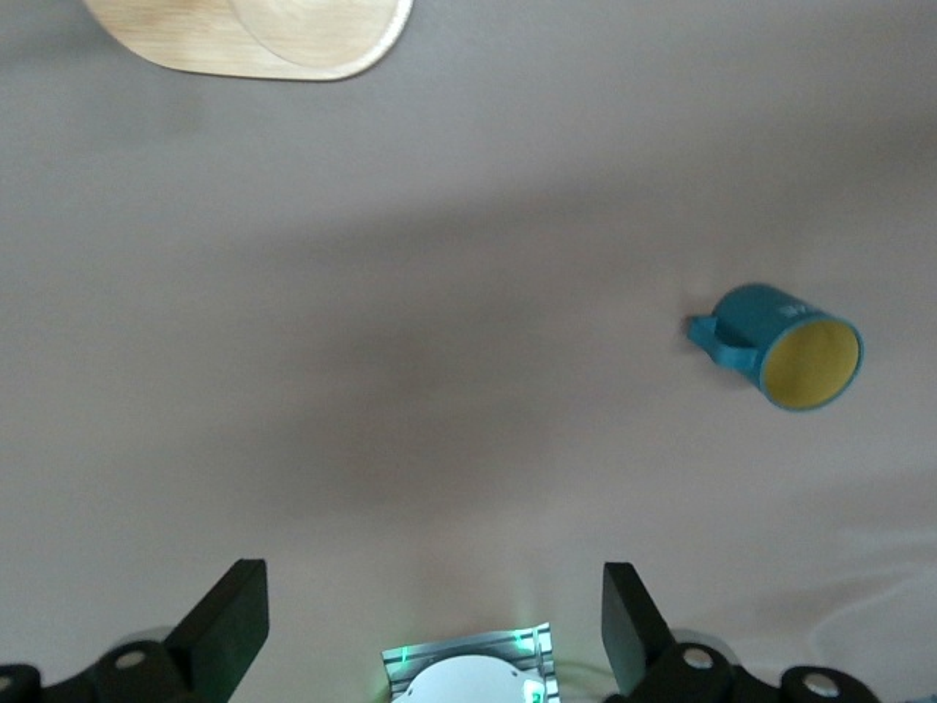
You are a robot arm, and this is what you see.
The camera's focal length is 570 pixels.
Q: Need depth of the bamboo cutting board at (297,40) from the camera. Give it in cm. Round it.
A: The camera is 39 cm from the bamboo cutting board at (297,40).
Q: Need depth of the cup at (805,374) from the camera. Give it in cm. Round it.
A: The camera is 46 cm from the cup at (805,374).
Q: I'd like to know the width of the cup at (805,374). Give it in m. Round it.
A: It measures about 0.08 m.
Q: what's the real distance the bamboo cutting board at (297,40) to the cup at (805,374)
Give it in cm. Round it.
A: Around 46 cm, point to point.
